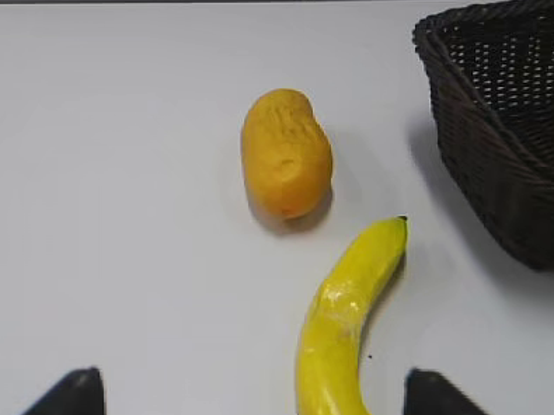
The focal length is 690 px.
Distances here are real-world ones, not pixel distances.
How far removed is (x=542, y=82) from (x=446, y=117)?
11.3cm

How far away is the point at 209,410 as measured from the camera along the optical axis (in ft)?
1.25

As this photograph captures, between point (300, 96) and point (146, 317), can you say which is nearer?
point (146, 317)

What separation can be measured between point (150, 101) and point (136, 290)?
0.663 feet

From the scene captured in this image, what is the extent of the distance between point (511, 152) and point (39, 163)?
338 millimetres

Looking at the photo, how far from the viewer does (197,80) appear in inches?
23.72

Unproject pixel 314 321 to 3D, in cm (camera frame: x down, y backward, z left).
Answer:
(6.5, -38.8, -2.1)

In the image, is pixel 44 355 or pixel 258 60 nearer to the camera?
pixel 44 355

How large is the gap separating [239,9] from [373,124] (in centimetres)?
21.2

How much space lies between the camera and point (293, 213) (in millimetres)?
461

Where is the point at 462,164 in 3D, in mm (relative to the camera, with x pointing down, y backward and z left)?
(-29, -478, -125)

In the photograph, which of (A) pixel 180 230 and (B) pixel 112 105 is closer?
(A) pixel 180 230

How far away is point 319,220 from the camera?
48.5 centimetres

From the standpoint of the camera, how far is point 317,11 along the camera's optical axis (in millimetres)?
684

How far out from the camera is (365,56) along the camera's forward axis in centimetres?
63.0

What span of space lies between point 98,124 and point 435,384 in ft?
1.61

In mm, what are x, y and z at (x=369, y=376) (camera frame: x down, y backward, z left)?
(98, -398, -53)

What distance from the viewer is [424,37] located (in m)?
0.47

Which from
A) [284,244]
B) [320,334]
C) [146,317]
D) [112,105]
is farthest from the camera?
[112,105]

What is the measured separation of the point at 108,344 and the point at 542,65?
37.1cm

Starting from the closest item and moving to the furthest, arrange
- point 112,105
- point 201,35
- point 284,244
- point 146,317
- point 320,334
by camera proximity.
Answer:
point 320,334 < point 146,317 < point 284,244 < point 112,105 < point 201,35

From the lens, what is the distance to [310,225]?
19.01 inches

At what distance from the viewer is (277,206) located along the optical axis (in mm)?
457
